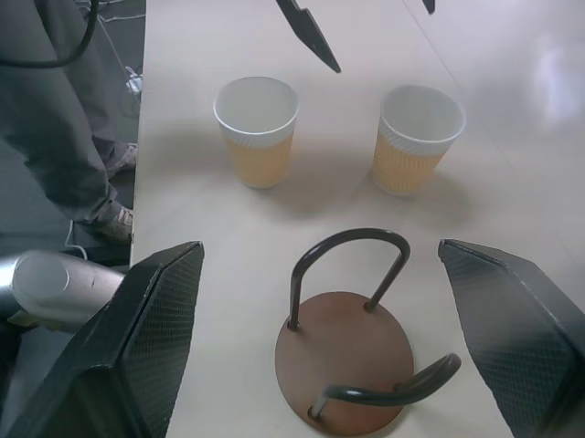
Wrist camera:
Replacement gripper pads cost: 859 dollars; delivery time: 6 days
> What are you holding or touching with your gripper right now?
I'm not holding anything; there is a gap between my fingers with nothing gripped in it.
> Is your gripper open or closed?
It is open.
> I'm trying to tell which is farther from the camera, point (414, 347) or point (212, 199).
point (212, 199)
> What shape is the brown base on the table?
The brown base is a flat, round disc.
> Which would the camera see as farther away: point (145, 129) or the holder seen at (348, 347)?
point (145, 129)
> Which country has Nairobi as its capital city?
Kenya
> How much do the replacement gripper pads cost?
859 dollars
